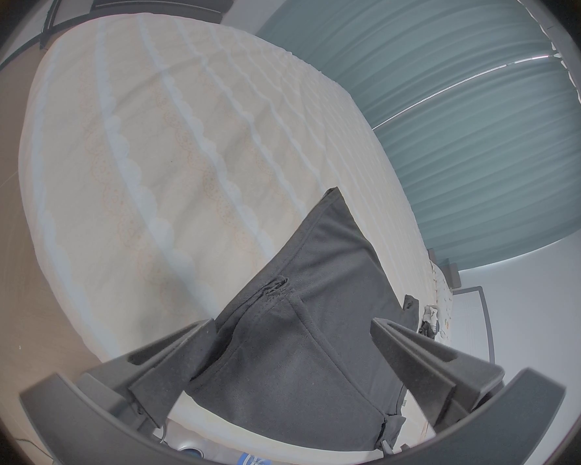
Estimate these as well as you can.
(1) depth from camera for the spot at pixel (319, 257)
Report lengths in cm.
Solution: 20.9 cm
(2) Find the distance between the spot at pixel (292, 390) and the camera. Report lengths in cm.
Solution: 12.9 cm
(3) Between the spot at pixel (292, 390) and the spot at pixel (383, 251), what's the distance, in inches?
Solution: 14.3 in
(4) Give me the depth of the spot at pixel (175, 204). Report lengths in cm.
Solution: 11.8 cm
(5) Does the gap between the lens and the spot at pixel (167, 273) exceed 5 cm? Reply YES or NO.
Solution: YES
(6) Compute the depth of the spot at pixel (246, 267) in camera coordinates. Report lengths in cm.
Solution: 14.6 cm
